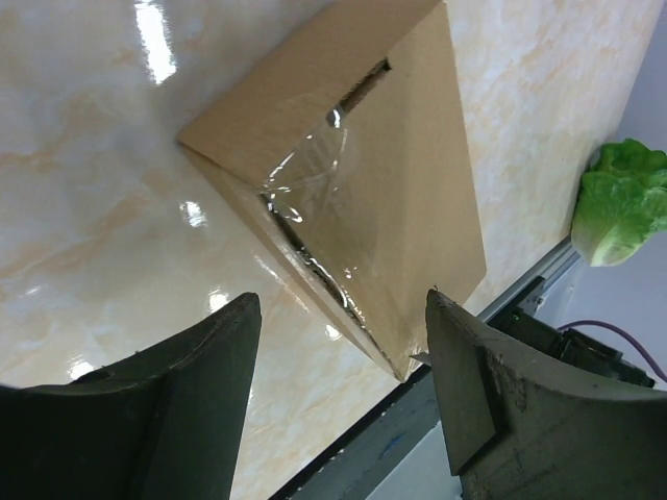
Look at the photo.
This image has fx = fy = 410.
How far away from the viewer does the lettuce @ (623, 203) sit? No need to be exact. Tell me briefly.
It's 49 cm away.
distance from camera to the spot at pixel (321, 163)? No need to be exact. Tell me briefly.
I'd say 13 cm.
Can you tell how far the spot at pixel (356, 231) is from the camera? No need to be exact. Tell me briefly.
Approximately 15 cm.
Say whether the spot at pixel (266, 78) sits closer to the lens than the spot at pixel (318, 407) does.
yes
